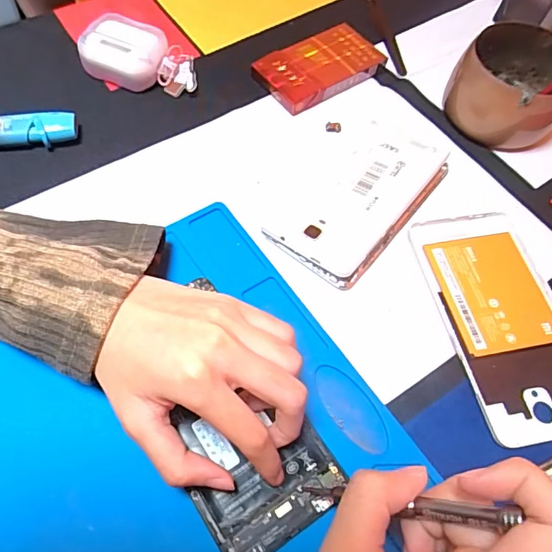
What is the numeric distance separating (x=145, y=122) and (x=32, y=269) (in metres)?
0.18

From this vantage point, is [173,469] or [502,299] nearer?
[173,469]

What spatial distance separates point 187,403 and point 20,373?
0.12 meters

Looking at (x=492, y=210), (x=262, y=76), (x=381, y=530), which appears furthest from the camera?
(x=262, y=76)

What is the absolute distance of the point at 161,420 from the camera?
8.20 inches

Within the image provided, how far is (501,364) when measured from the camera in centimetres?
28.5

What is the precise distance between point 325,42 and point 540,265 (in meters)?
0.24

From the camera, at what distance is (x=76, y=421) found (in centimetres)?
23.5

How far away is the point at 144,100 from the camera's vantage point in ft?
1.22

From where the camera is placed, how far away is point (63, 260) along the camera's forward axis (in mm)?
229

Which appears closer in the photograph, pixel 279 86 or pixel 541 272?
pixel 541 272

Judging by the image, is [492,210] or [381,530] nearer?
[381,530]

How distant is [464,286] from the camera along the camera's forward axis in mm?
305

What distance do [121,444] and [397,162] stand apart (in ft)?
0.86

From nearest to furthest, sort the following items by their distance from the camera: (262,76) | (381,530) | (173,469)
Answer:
(381,530) → (173,469) → (262,76)

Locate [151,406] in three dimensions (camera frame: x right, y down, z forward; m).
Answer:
(-0.059, 0.062, 0.207)

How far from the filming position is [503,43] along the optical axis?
0.39 meters

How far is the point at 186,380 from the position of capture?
18.9cm

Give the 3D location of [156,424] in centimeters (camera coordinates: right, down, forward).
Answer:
(-5.6, 7.0, 20.7)

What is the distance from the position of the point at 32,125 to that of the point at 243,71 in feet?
0.58

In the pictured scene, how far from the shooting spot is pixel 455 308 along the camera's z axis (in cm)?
29.8

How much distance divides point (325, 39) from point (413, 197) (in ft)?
0.56

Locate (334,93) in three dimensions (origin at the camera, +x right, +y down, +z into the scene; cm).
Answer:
(4.6, -14.7, 38.4)
